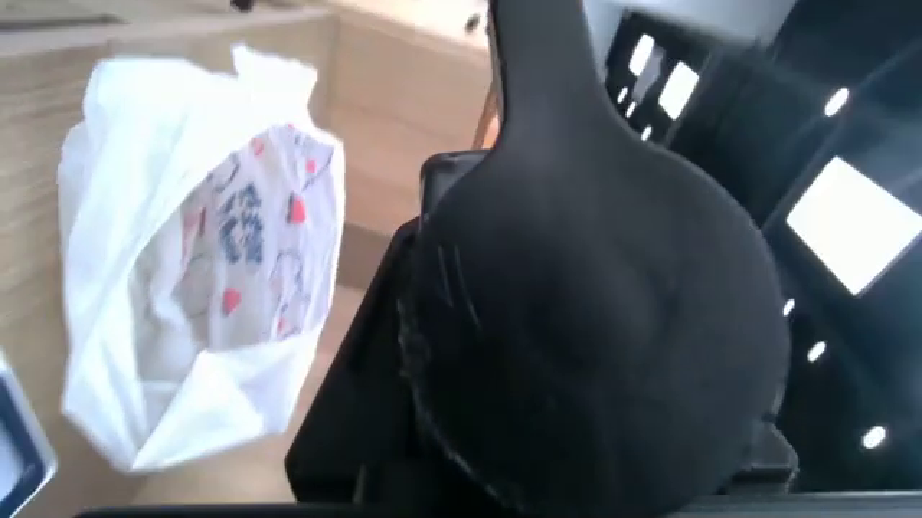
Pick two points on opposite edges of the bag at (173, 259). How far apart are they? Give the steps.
Actual span ≈ 20.9 cm
Endpoints: (63, 262), (338, 255)
Apparent span = √((338 − 63)² + (262 − 255)²) = 275 px
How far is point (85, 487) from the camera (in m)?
0.440
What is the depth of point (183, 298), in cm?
48.3
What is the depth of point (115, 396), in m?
0.352
